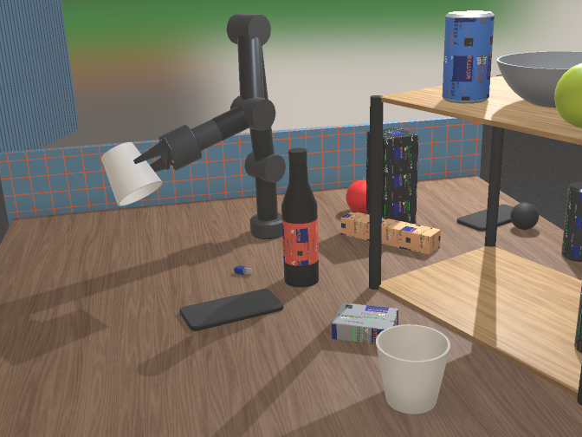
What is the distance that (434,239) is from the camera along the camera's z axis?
1306 millimetres

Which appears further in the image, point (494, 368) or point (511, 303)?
point (511, 303)

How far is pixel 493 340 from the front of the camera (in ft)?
3.270

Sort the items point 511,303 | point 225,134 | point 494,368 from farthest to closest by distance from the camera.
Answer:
1. point 225,134
2. point 511,303
3. point 494,368

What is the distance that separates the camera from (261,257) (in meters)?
1.319

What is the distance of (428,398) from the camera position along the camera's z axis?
0.845 meters

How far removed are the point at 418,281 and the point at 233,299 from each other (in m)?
0.312

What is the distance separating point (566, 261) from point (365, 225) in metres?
0.371

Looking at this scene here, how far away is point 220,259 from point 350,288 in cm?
26.9

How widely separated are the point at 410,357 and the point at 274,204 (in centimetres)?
56.6

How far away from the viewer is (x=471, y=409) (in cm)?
85.8

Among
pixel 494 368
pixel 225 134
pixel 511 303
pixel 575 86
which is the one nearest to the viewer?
pixel 575 86

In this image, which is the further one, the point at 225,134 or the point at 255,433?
the point at 225,134

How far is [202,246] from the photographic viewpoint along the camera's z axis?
1.377 metres

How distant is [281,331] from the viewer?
41.42 inches

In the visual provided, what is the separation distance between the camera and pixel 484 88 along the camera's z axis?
3.257 feet

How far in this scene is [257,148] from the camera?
1348 mm

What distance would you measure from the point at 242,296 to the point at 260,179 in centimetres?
30.5

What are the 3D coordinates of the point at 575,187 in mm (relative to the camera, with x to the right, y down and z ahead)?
(492, -53, 1220)

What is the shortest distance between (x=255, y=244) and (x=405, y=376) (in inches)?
23.85

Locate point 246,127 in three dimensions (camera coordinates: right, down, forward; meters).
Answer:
(-0.077, -0.157, 1.220)

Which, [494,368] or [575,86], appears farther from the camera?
[494,368]

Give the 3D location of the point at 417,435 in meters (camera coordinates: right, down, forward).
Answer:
(0.146, 0.251, 0.815)
